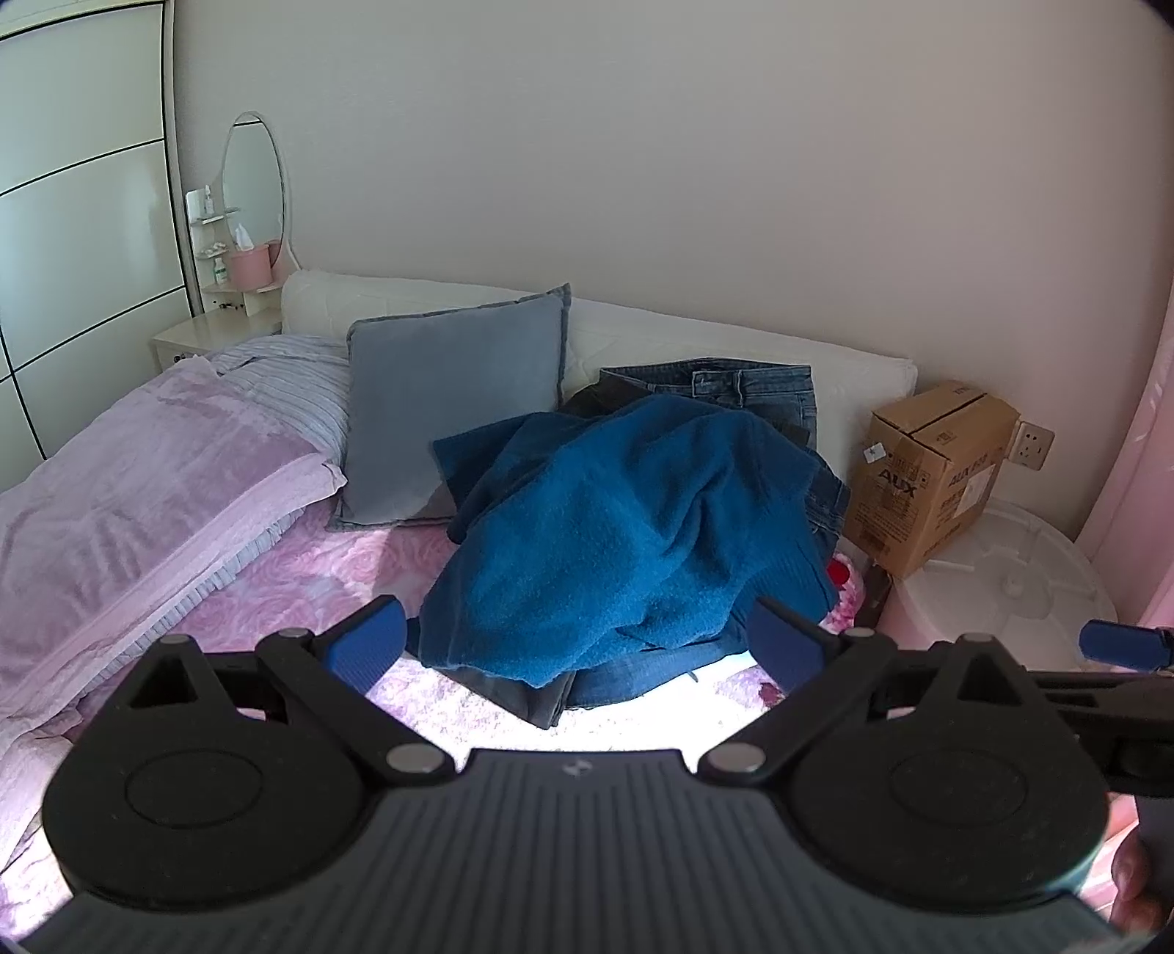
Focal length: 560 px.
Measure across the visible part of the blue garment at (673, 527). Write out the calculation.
Actual size ~ 41.5 cm
Opposite edges: (447, 564), (803, 507)
Size in pixels = sqrt((803 - 447)**2 + (564 - 507)**2) = 361 px
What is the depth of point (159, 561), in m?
0.63
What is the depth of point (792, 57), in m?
0.64
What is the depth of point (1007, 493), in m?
0.85
